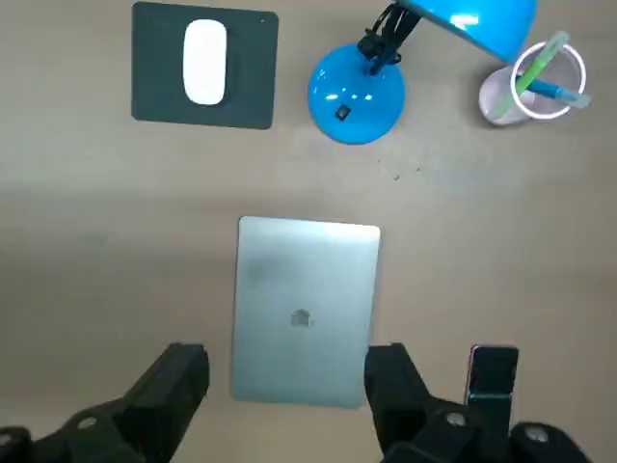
Trimming the image from the bottom edge upward, which of the laptop or the blue round-based desk lamp stays visible longer?
Answer: The blue round-based desk lamp
In a coordinate system for this image where y increases upward, would the laptop get a lower y value than the blue round-based desk lamp?
Answer: Yes
